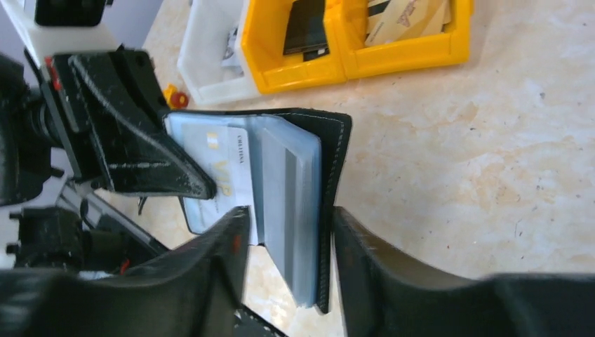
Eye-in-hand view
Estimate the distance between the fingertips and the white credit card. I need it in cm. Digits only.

8.3

